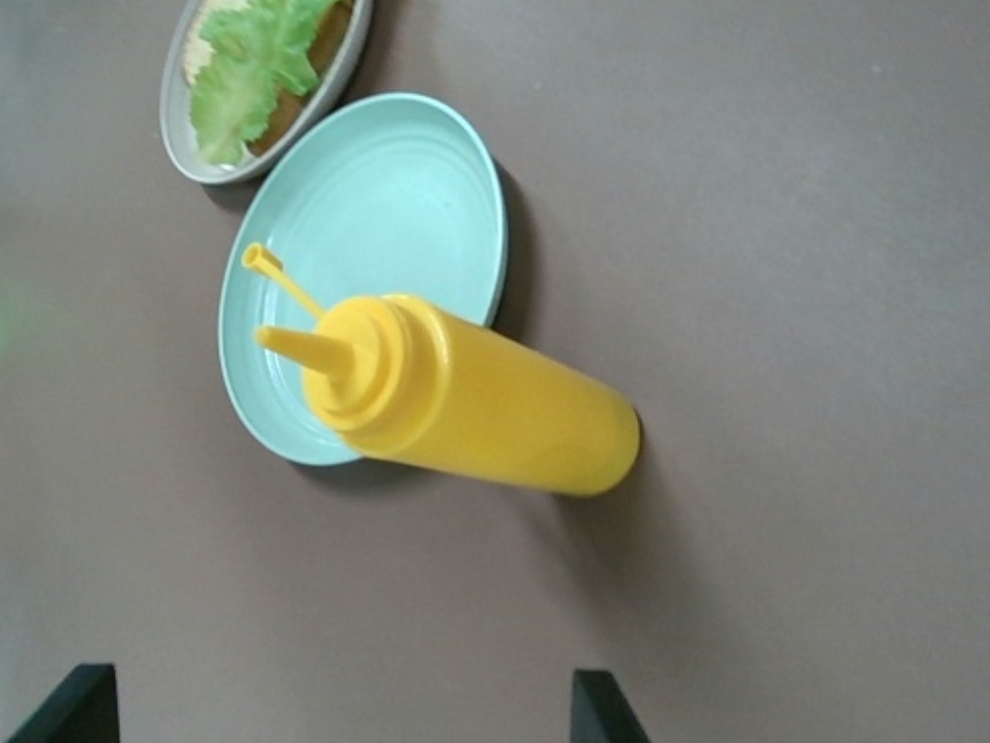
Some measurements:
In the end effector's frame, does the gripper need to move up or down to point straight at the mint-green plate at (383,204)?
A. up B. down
A
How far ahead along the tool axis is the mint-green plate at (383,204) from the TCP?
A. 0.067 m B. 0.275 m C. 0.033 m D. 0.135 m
B
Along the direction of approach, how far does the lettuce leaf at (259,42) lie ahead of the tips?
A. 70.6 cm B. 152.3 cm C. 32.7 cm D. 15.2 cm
C
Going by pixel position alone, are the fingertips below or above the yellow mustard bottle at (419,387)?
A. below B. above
A
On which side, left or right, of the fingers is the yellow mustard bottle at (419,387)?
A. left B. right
B
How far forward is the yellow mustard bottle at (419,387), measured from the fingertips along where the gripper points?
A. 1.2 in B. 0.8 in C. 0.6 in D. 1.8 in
D
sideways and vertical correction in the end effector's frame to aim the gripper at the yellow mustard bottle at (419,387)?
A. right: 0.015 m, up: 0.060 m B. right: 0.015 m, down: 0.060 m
A
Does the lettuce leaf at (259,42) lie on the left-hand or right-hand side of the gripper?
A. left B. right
A
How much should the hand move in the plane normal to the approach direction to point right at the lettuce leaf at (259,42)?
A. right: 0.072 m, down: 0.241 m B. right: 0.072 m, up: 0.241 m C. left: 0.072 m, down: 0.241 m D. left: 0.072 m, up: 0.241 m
D
